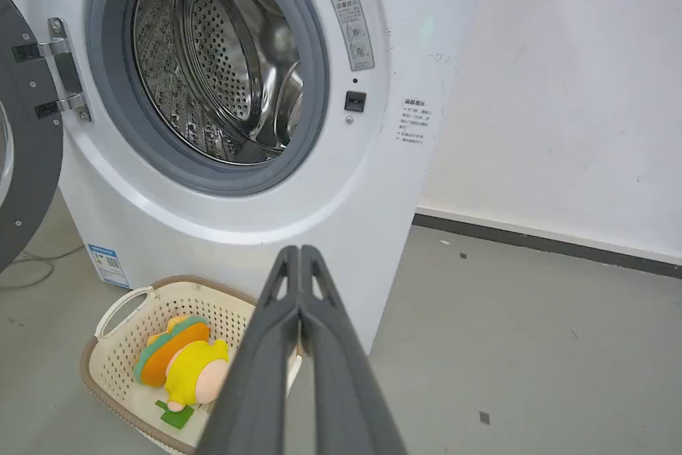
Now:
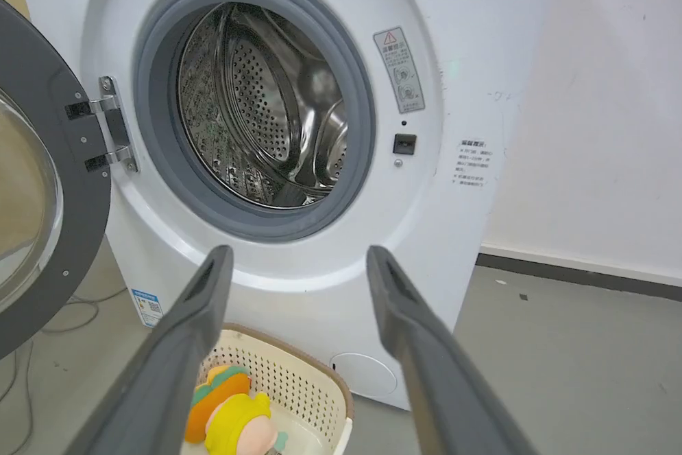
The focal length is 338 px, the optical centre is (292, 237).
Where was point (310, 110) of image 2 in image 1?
[271, 68]
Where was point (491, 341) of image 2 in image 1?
[432, 294]
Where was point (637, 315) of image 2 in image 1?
[561, 273]
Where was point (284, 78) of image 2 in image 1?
[245, 33]
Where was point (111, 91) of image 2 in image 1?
[61, 34]
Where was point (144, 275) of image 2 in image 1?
[101, 229]
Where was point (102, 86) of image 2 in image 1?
[51, 27]
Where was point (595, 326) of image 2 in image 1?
[524, 282]
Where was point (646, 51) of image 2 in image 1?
[587, 29]
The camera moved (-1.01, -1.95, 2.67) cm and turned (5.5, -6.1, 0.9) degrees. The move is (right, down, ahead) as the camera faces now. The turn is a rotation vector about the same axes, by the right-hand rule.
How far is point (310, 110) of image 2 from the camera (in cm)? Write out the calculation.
Same point in image 1: (271, 68)
Lens distortion: small
Without the rotation = (271, 68) rotated by (-5.5, 6.1, -0.9) degrees = (305, 107)
Parallax in x = 305 - 310 = -5 px, too small to triangulate
Depth ≈ 76.2 cm
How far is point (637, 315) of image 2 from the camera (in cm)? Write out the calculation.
Same point in image 1: (561, 273)
Lens distortion: too large to triangulate
Depth ≈ 76.1 cm
